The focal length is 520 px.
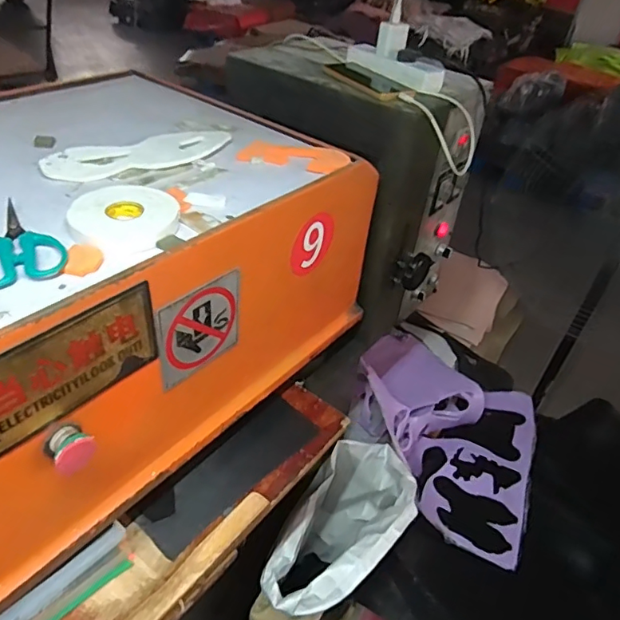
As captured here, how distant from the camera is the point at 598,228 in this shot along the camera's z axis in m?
1.331

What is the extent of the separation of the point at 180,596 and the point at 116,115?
27.27 inches

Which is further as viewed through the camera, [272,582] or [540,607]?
[540,607]

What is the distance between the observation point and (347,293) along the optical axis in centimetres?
93.2

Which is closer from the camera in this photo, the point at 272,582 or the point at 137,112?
the point at 137,112

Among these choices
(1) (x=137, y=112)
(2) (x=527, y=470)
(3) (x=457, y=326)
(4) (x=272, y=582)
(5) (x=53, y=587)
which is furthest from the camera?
(3) (x=457, y=326)

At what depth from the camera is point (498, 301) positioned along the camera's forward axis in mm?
2133

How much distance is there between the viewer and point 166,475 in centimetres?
69.7

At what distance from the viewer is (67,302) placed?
18.66 inches

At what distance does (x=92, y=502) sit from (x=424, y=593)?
2.738 ft

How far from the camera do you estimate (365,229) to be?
2.872 feet

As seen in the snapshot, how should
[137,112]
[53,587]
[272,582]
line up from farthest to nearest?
[272,582] → [137,112] → [53,587]

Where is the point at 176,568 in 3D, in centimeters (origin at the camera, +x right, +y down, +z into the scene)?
(-16.9, 32.8, 66.6)

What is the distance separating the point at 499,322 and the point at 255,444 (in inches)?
65.70

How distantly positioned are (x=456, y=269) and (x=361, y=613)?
4.886ft

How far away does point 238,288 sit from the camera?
2.154 feet

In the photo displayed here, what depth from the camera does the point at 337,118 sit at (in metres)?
0.831

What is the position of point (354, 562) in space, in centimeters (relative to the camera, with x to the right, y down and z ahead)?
(8.1, 45.4, 94.3)

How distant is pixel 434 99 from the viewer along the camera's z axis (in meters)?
0.838

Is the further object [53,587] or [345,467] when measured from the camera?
[345,467]

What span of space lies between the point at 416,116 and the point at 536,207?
0.762m

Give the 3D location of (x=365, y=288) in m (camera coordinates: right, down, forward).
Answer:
(0.103, -0.040, 0.966)

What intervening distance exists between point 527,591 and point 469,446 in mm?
365
